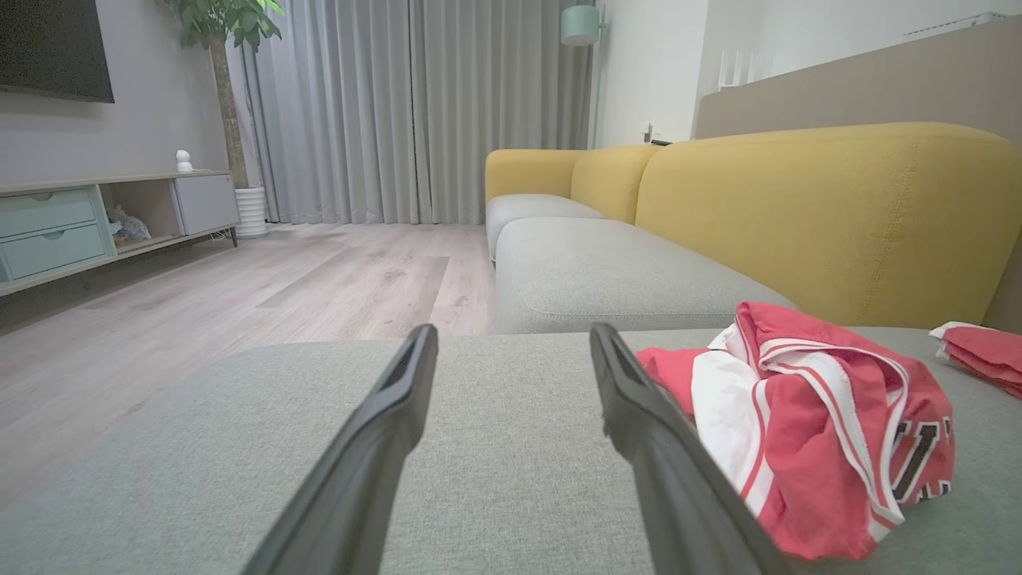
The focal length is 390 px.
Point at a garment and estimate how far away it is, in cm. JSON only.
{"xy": [814, 431], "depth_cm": 22.7}
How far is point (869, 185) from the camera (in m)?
0.670
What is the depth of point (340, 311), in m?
1.552
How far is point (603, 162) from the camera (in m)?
2.138
